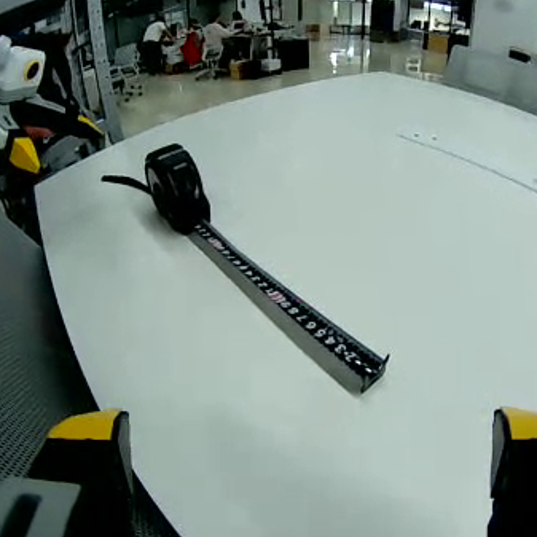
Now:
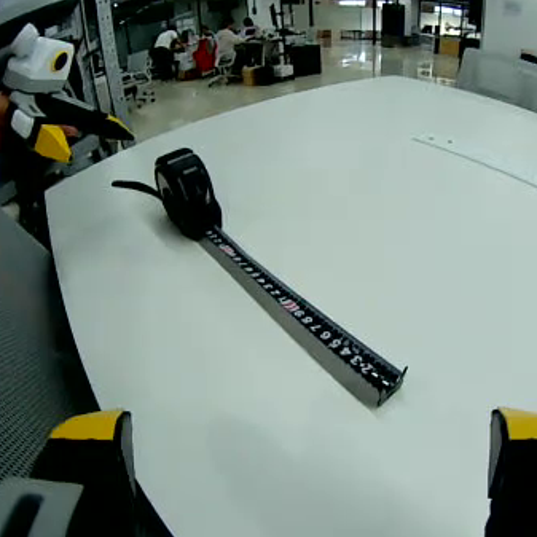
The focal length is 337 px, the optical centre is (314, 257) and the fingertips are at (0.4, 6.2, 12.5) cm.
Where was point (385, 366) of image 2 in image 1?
[368, 354]
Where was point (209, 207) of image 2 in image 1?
[198, 202]
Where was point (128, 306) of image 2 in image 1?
[120, 300]
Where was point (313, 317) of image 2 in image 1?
[299, 308]
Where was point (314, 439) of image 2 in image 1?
[302, 425]
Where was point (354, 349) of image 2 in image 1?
[338, 338]
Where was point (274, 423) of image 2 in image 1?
[264, 410]
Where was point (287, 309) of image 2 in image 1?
[274, 301]
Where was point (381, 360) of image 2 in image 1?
[364, 349]
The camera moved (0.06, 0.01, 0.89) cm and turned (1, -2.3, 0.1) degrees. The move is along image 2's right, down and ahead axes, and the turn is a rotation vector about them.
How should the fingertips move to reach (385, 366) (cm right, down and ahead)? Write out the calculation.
Same point in image 1: (368, 354)
Lens distortion: small
With the camera's turn undone = (368, 354) rotated by (-1, 2.3, -0.1) degrees = (382, 361)
Shift in y = 361 - 366 = -5 px, too small to triangulate
Estimated depth ≈ 20.4 cm
Right of the camera ≈ 4.5 cm
Down from the camera ≈ 6.9 cm
Offset = (right, down, depth) - fingertips = (4.5, 6.9, 20.4) - (0.4, 6.2, 12.5) = (4.1, 0.7, 7.9) cm
If I closed now, would that point be between the fingertips? no
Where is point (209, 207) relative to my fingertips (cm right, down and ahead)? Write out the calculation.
Same point in image 1: (198, 202)
Lens distortion: small
With the camera's turn undone = (198, 202) rotated by (-1, 2.3, -0.1) degrees = (213, 209)
Shift in x = 213 - 209 = 4 px, too small to triangulate
Estimated depth ≈ 33.2 cm
Right of the camera ≈ -10.8 cm
Down from the camera ≈ -5.1 cm
Offset = (right, down, depth) - fingertips = (-10.8, -5.1, 33.2) - (0.4, 6.2, 12.5) = (-11.2, -11.3, 20.7) cm
If I closed now, would that point be between the fingertips? no
